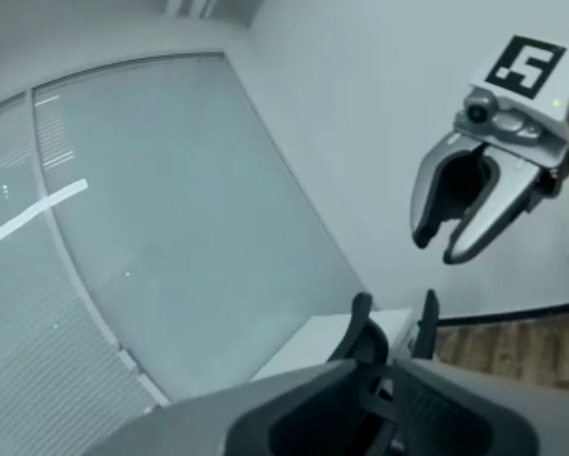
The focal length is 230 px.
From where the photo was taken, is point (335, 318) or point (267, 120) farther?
point (267, 120)

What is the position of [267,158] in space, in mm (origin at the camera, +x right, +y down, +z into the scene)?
(-93, -351, 1204)

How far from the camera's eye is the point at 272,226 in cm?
110.3

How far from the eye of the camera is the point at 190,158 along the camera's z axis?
3.350 feet

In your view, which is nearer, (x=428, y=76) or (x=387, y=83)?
(x=428, y=76)

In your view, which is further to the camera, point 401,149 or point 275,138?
point 275,138

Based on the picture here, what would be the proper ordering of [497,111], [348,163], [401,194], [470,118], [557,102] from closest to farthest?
[557,102] → [497,111] → [470,118] → [401,194] → [348,163]

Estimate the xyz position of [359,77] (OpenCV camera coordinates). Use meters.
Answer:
(0.312, -0.731, 0.976)

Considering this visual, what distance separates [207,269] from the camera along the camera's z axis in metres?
0.928

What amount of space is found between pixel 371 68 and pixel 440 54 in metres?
0.321

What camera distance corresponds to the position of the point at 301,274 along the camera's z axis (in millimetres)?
1093

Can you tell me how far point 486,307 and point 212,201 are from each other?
148.8cm

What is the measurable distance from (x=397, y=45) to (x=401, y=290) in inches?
52.16

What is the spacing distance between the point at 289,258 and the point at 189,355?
0.575 meters

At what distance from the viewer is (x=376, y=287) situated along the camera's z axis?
134.2 centimetres

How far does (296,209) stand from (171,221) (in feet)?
1.886

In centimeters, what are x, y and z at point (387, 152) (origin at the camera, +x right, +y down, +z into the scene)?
(47.8, -37.9, 102.5)

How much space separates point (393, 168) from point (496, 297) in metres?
0.889

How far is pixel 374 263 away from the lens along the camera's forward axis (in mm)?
1312

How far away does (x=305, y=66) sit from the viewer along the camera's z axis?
1.167 m

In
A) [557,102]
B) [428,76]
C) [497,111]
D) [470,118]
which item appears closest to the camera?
[557,102]

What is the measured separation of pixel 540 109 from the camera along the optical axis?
8.7 cm

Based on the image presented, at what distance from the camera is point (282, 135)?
1.287 m
